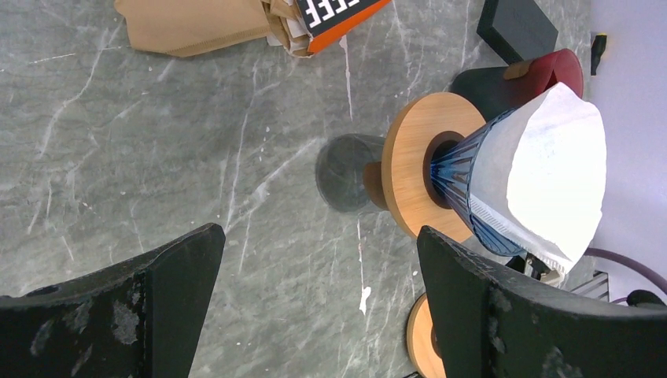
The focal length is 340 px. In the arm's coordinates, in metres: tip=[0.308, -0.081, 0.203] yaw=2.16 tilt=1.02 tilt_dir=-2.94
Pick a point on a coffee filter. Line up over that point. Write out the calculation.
Coffee filter: pixel (555, 169)
Spot straight below the gripper: (217, 213)
Error right in the picture: about 0.123 m
Error up in the picture: about 0.031 m
Picture right, in the arm's axes = (cos(yaw), sin(yaw)) = (cos(2.16), sin(2.16)) = (-0.556, 0.831)
Picture up, in the arm's axes = (-sin(yaw), cos(yaw)) = (-0.831, -0.556)
Move = error right * picture right + error up * picture up = 0.123 * (-0.556, 0.831) + 0.031 * (-0.831, -0.556) = (-0.094, 0.085) m
Target = tip + move = (0.308, -0.081) + (-0.094, 0.085) = (0.214, 0.004) m
Length of the move = sqrt((-0.094)^2 + 0.085^2) = 0.127 m
Lined up before moving (within 0.02 m)? 0.127 >= 0.02, so no
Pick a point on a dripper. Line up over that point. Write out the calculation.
Dripper: pixel (460, 185)
Spot straight below the gripper: (217, 213)
Error right in the picture: about 0.102 m
Error up in the picture: about 0.023 m
Picture right, in the arm's axes = (cos(yaw), sin(yaw)) = (cos(2.16), sin(2.16)) = (-0.556, 0.831)
Picture up, in the arm's axes = (-sin(yaw), cos(yaw)) = (-0.831, -0.556)
Move = error right * picture right + error up * picture up = 0.102 * (-0.556, 0.831) + 0.023 * (-0.831, -0.556) = (-0.076, 0.072) m
Target = tip + move = (0.308, -0.081) + (-0.076, 0.072) = (0.232, -0.009) m
Length of the move = sqrt((-0.076)^2 + 0.072^2) = 0.105 m
Lined up before moving (within 0.02 m)? 0.105 >= 0.02, so no
